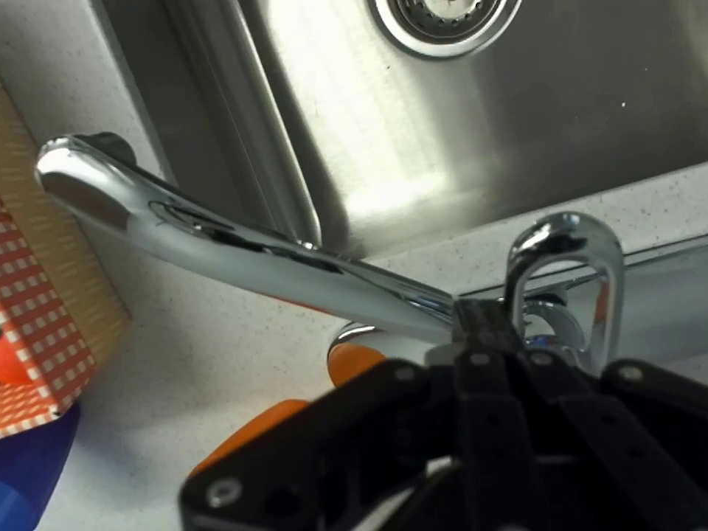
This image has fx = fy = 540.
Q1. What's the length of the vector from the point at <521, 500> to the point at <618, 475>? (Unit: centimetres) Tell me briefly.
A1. About 1.8 cm, straight-line.

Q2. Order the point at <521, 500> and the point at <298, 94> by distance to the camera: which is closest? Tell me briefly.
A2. The nearer one is the point at <521, 500>.

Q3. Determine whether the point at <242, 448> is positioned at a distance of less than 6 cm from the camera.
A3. No.

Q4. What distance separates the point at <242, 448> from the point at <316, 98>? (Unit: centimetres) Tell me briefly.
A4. 39.6 cm

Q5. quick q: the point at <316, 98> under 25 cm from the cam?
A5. No.

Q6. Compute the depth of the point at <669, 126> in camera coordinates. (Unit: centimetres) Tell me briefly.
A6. 38.6 cm.

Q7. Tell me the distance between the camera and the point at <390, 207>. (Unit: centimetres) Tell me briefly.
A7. The depth is 46.2 cm.

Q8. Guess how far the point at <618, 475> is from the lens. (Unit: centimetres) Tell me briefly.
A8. It's roughly 8.2 cm from the lens.

